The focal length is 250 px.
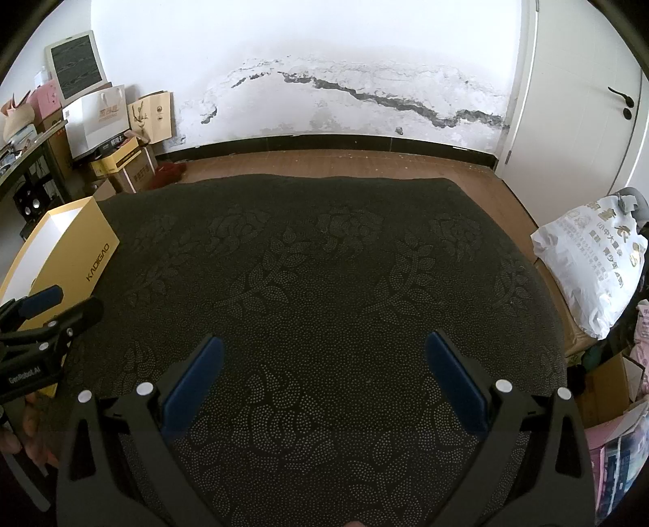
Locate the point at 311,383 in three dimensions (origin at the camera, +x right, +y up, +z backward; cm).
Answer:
(-1.3, -10.8, -21.0)

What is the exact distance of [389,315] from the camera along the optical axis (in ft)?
0.837

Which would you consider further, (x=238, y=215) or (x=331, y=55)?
(x=331, y=55)

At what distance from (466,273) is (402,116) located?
4.593 feet

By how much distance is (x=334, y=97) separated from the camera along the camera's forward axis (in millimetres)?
1227

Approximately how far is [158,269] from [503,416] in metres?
0.384

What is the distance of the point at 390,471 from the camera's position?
0.503 feet

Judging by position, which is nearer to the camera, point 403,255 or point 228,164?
point 403,255

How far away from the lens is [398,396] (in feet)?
0.654

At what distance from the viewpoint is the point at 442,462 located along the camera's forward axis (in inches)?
5.97

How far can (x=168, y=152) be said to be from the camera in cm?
144.0

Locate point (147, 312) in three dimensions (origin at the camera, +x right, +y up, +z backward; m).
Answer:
(-0.227, -0.059, -0.254)

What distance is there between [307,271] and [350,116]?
1.387 m

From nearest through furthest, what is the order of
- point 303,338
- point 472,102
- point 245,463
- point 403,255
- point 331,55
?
point 245,463, point 303,338, point 403,255, point 331,55, point 472,102

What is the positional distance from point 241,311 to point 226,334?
0.031 metres

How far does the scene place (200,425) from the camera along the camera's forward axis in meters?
0.177

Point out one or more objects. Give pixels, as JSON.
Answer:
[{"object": "white door", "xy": [588, 101]}, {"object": "white printed plastic bag", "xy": [592, 264]}]

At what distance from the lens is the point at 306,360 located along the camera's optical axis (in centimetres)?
22.5
